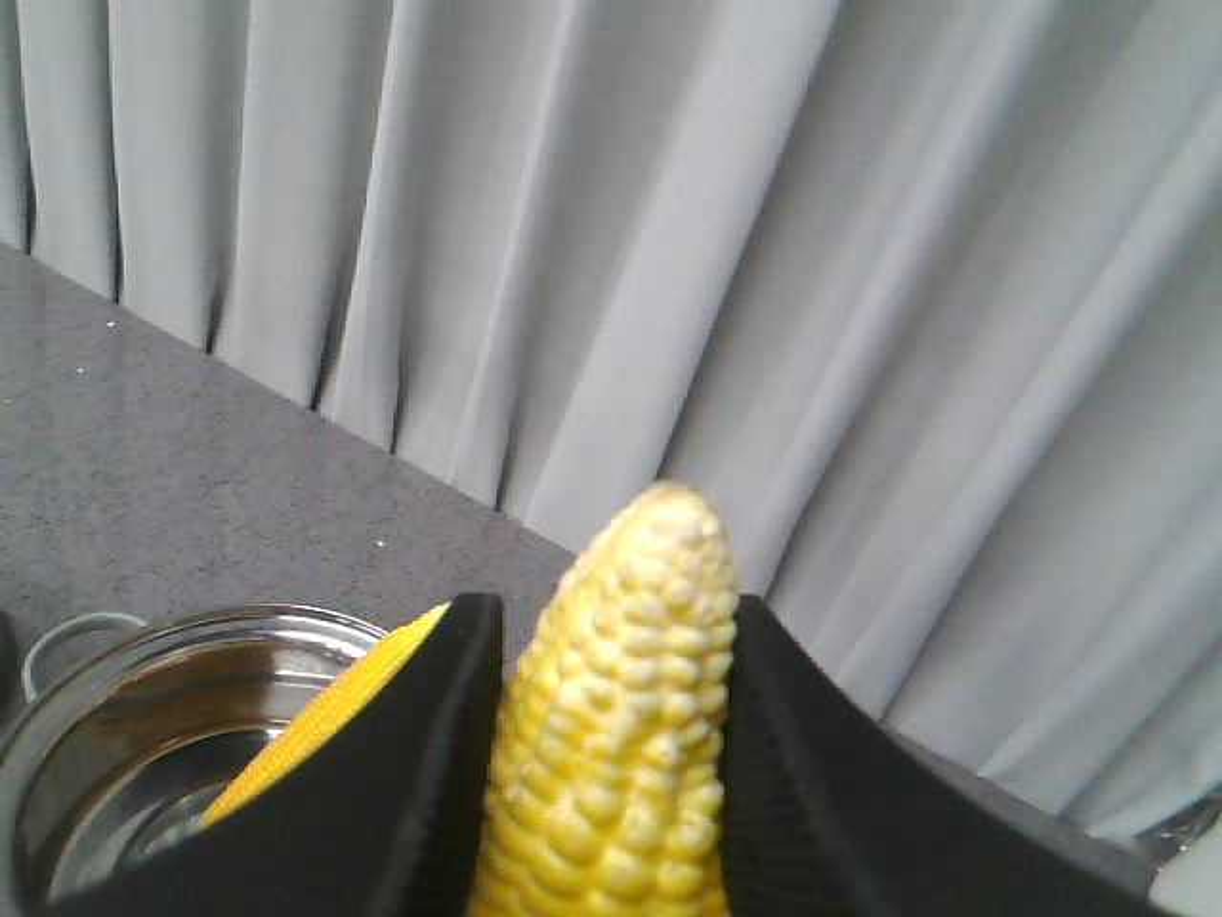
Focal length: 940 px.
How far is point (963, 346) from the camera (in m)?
0.649
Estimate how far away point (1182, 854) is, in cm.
68.1
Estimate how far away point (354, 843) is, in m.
0.070
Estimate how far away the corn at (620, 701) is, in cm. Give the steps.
Actual size ≈ 2.5 cm
Edges: (503, 698), (725, 704)
Size in the image = √((725 - 503)² + (704 - 698)²) = 222 px
Distance from the camera = focal length × actual size / size in the image = 940 × 2.5 / 222 = 10.6 cm
